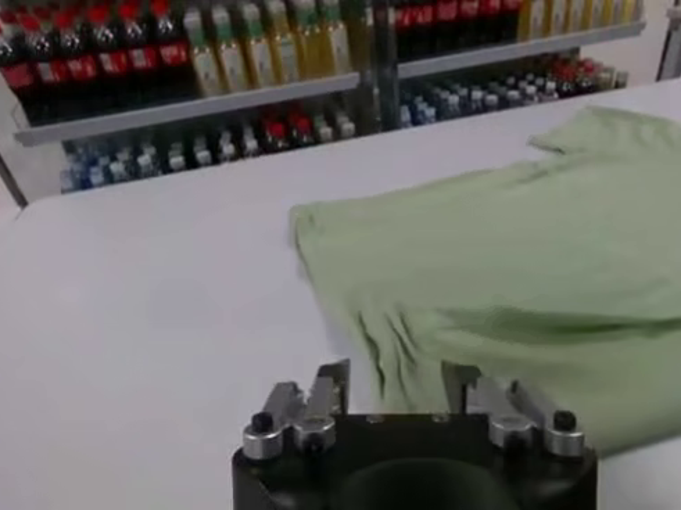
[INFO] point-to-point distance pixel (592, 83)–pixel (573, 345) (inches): 59.7
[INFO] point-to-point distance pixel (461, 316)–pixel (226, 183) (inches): 14.8
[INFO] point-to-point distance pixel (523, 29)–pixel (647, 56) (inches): 31.1
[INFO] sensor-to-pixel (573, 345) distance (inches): 11.8
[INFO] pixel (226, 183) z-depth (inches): 23.4
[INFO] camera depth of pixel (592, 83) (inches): 58.6
